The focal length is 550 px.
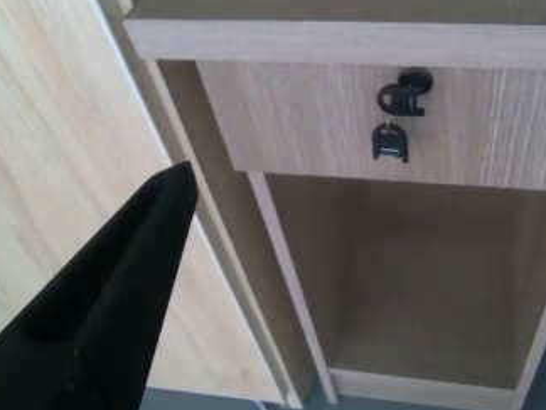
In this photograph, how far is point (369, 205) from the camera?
91.9 cm

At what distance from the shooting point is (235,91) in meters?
0.39

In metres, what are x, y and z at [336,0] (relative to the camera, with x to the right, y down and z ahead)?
(0.038, -0.120, 0.323)

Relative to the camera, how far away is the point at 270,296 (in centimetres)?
64.3

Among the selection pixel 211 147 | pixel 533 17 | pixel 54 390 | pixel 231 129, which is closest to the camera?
pixel 54 390

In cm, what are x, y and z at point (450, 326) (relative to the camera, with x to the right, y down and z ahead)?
(25.9, 17.6, 77.0)

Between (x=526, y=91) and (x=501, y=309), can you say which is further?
(x=501, y=309)

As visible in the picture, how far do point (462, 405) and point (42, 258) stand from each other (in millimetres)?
595

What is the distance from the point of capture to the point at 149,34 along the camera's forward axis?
353mm

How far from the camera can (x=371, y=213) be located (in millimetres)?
910

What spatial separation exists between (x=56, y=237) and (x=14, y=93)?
186mm

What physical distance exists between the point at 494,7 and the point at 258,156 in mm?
204

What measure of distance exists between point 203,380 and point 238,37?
576 mm

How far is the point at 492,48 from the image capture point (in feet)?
0.95

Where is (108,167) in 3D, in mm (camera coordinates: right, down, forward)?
(-128, -30, 466)

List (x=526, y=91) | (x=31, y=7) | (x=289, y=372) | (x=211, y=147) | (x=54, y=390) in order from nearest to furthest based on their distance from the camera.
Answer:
(x=54, y=390)
(x=526, y=91)
(x=31, y=7)
(x=211, y=147)
(x=289, y=372)

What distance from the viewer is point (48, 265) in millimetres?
626

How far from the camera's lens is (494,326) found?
2.476ft

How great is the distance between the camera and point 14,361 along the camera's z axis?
0.08 metres

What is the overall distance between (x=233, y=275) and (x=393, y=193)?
435mm

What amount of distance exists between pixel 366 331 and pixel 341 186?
22.2 cm

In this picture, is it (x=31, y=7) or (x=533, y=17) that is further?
(x=31, y=7)
